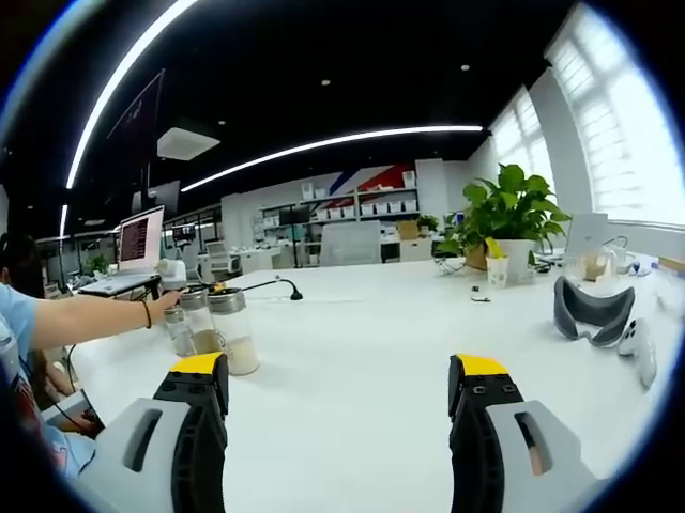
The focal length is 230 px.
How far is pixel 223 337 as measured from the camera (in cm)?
26.7

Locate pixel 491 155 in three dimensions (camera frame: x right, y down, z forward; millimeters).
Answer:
(2868, -1899, 3259)

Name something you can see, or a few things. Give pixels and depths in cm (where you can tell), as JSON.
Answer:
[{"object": "open laptop", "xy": [139, 241]}, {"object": "potted plant", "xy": [512, 208], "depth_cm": 49.3}, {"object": "grey headset", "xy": [589, 310]}]

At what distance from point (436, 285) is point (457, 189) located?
5.00 meters

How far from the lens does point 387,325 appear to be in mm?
418

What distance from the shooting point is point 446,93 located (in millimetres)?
2362

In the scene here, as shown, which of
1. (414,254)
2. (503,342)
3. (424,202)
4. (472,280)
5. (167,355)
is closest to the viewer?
(503,342)

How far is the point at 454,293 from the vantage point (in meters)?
0.55

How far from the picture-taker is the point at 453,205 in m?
4.70

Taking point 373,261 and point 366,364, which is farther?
point 373,261

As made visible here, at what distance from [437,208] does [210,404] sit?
5.37 m

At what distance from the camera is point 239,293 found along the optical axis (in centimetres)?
28.3

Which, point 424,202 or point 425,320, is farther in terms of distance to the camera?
point 424,202

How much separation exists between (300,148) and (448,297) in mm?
3858

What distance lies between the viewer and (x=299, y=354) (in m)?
0.34

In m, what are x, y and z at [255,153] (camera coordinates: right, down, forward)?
(-1.656, -1.999, 3.869)

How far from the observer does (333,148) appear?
4.47m

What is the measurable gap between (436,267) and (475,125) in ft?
11.42
